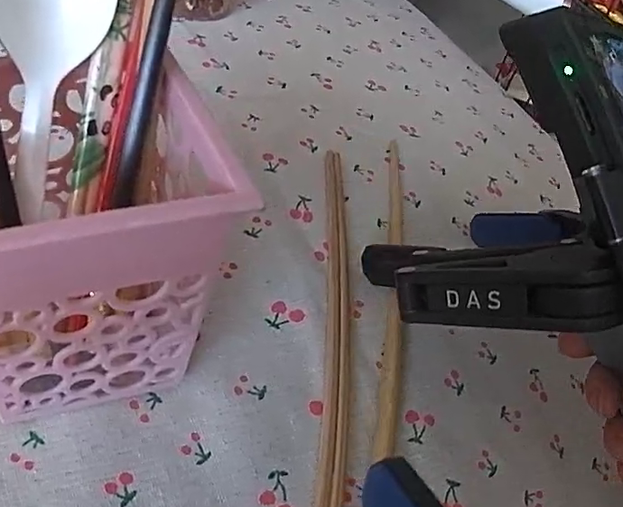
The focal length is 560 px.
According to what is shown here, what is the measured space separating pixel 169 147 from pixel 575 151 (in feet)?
0.427

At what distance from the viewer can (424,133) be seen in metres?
0.367

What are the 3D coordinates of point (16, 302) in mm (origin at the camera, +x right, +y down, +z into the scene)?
(-68, 11, 116)

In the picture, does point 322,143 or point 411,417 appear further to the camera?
point 322,143

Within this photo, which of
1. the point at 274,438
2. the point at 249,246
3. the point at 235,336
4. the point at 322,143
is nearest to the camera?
the point at 274,438

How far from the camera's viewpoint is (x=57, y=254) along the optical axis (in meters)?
0.108

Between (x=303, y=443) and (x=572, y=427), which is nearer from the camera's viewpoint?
(x=303, y=443)

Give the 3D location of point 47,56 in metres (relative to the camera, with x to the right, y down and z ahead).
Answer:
(-0.070, -0.058, 0.137)

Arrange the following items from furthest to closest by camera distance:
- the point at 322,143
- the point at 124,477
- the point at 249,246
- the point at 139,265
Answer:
the point at 322,143, the point at 249,246, the point at 124,477, the point at 139,265

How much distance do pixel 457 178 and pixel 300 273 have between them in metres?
0.150

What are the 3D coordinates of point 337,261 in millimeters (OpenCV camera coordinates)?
(12, 4, 260)

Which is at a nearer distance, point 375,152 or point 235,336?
point 235,336

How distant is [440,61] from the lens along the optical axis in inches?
17.77

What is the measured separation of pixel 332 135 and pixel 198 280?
0.202 m

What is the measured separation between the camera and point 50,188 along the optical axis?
165 millimetres

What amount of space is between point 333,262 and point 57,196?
0.131 metres

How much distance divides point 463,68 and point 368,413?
348mm

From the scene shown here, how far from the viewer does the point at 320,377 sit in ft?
0.727

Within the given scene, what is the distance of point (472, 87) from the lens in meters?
0.442

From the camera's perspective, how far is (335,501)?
0.186 m

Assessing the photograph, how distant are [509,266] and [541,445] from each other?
4.42 inches

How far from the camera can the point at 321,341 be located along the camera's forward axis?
0.232 metres

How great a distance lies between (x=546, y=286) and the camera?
0.167 metres
